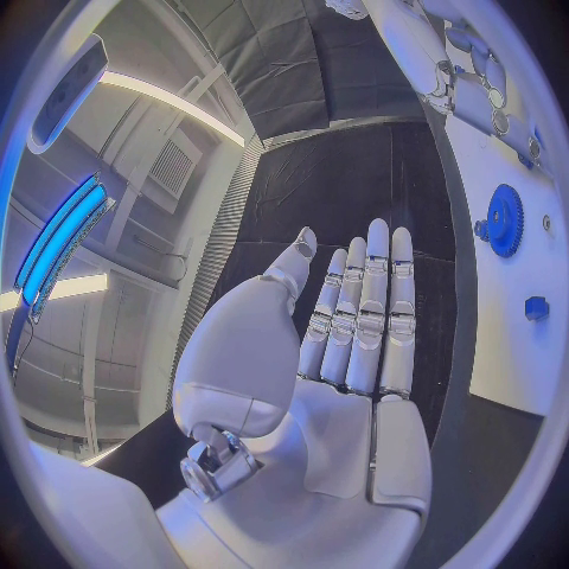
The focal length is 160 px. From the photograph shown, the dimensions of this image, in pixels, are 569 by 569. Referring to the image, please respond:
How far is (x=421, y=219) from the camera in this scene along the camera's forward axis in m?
0.569

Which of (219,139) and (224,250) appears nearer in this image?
(224,250)

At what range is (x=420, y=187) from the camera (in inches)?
23.11

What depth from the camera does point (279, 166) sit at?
43.95 inches

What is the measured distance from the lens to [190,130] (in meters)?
1.517

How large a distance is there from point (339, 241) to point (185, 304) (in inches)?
55.20

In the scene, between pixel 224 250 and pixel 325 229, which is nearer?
pixel 325 229

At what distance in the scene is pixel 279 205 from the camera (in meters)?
1.019

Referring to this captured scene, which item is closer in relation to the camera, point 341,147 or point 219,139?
point 341,147

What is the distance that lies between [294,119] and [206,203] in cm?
119.6

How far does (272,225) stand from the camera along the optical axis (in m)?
1.009

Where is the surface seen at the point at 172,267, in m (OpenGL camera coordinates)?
(-1.326, 0.172, -1.603)

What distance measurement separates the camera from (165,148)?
1.292m

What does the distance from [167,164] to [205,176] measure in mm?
532

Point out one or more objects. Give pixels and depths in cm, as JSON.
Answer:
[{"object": "wall vent", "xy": [170, 168], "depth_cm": 142.3}]

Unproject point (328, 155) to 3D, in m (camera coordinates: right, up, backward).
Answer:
(0.276, 0.677, -0.904)

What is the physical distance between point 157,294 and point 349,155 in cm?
215.1

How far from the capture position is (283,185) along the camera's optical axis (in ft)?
3.408
